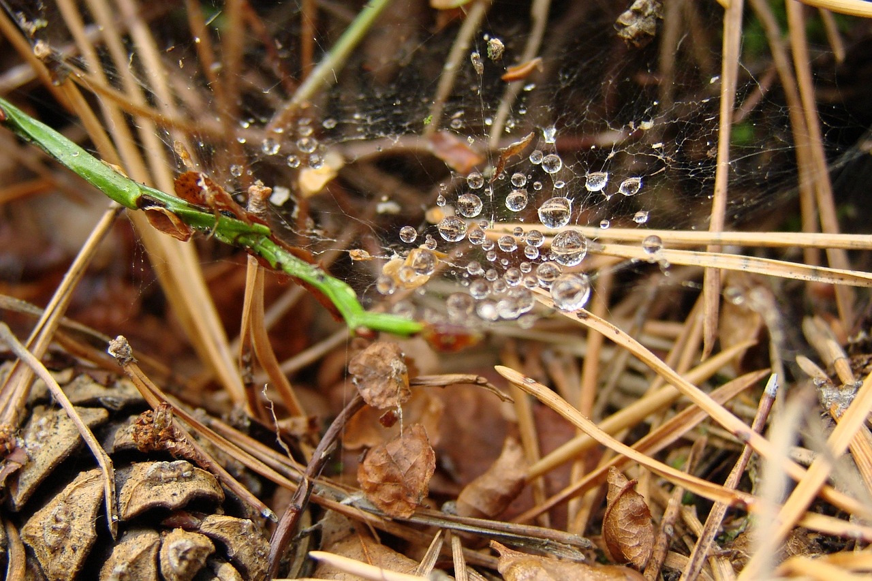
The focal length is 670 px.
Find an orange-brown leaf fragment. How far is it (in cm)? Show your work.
Location: (627, 522)
Edge pixels: (616, 469), (637, 568)
Span in the image = √((637 − 616)² + (568 − 469)²) = 101 px
Physical span ≈ 1.0 cm
Distance from the camera = focal length × physical span / span in the image = 670 × 1.0 / 101 = 6.6 cm
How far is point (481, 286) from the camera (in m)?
0.083
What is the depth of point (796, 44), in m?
0.093
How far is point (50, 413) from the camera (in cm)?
7.1
